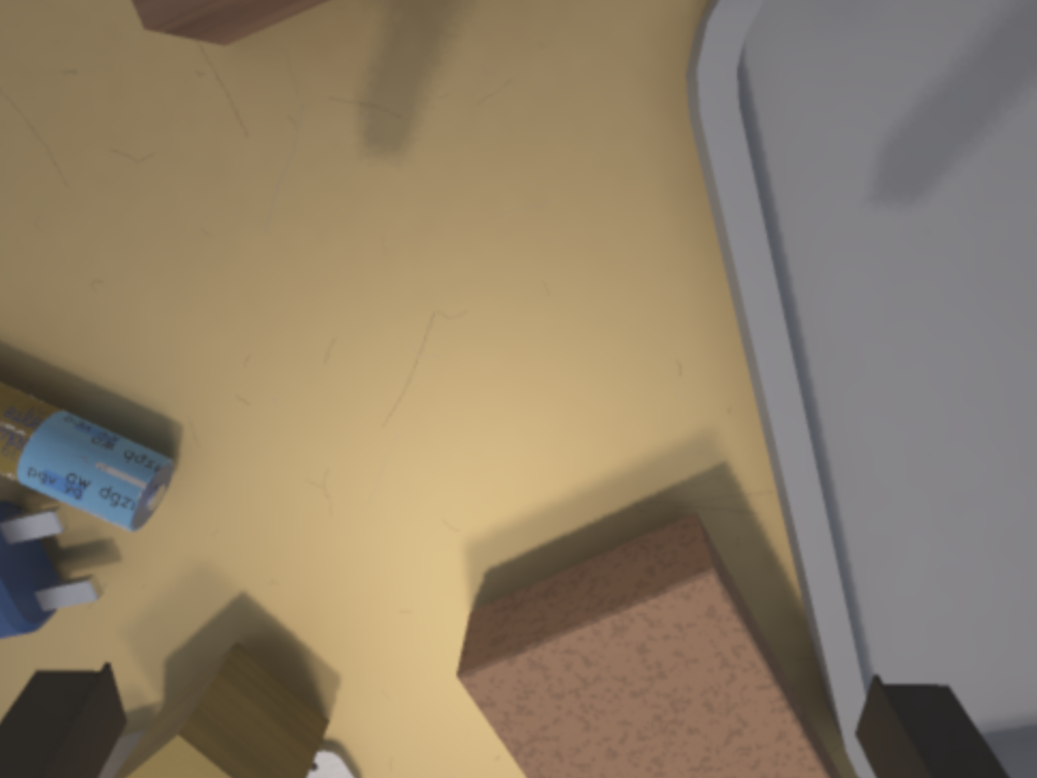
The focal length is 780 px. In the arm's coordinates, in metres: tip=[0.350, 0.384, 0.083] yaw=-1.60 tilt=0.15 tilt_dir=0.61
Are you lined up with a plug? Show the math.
Plug: pixel (1, 573)
Going straight down, the gripper lands at: (531, 412)
Offset right in the picture ~ -0.141 m
Offset up in the picture ~ -0.046 m
Picture right, in the arm's axes = (cos(yaw), sin(yaw)) = (cos(-1.60), sin(-1.60)) = (-0.029, -1.000)
Picture up, in the arm's axes = (-sin(yaw), cos(yaw)) = (1.000, -0.029)
Move = offset right * picture right + offset up * picture up = -0.141 * (-0.029, -1.000) + (-0.046) * (1.000, -0.029) = (-0.042, 0.142) m
Target = tip + move = (0.350, 0.384) + (-0.042, 0.142) = (0.308, 0.526) m
Distance to move = sqrt((-0.042)**2 + 0.142**2) = 0.148 m
Lined up (within 0.02 m)? 0.148 >= 0.02, so no
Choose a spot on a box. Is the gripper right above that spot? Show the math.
Box: pixel (648, 691)
Going straight down, the gripper lands at: (531, 412)
Offset right in the picture ~ 0.032 m
Offset up in the picture ~ -0.060 m
Picture right, in the arm's axes = (cos(yaw), sin(yaw)) = (cos(-1.60), sin(-1.60)) = (-0.029, -1.000)
Picture up, in the arm's axes = (-sin(yaw), cos(yaw)) = (1.000, -0.029)
Move = offset right * picture right + offset up * picture up = 0.032 * (-0.029, -1.000) + (-0.060) * (1.000, -0.029) = (-0.061, -0.030) m
Target = tip + move = (0.350, 0.384) + (-0.061, -0.030) = (0.289, 0.354) m
Distance to move = sqrt((-0.061)**2 + (-0.030)**2) = 0.068 m
Lined up (within 0.02 m)? 0.068 >= 0.02, so no
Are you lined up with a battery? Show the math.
Battery: pixel (50, 449)
Going straight down, the gripper lands at: (531, 412)
Offset right in the picture ~ -0.119 m
Offset up in the picture ~ -0.009 m
Picture right, in the arm's axes = (cos(yaw), sin(yaw)) = (cos(-1.60), sin(-1.60)) = (-0.029, -1.000)
Picture up, in the arm's axes = (-sin(yaw), cos(yaw)) = (1.000, -0.029)
Move = offset right * picture right + offset up * picture up = -0.119 * (-0.029, -1.000) + (-0.009) * (1.000, -0.029) = (-0.006, 0.119) m
Target = tip + move = (0.350, 0.384) + (-0.006, 0.119) = (0.344, 0.503) m
Distance to move = sqrt((-0.006)**2 + 0.119**2) = 0.119 m
Lined up (within 0.02 m)? 0.119 >= 0.02, so no
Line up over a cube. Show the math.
Cube: pixel (221, 749)
Going straight down, the gripper lands at: (531, 412)
Offset right in the picture ~ -0.078 m
Offset up in the picture ~ -0.086 m
Picture right, in the arm's axes = (cos(yaw), sin(yaw)) = (cos(-1.60), sin(-1.60)) = (-0.029, -1.000)
Picture up, in the arm's axes = (-sin(yaw), cos(yaw)) = (1.000, -0.029)
Move = offset right * picture right + offset up * picture up = -0.078 * (-0.029, -1.000) + (-0.086) * (1.000, -0.029) = (-0.084, 0.080) m
Target = tip + move = (0.350, 0.384) + (-0.084, 0.080) = (0.266, 0.464) m
Distance to move = sqrt((-0.084)**2 + 0.080**2) = 0.116 m
Already lined up (within 0.02 m)? 0.116 >= 0.02, so no
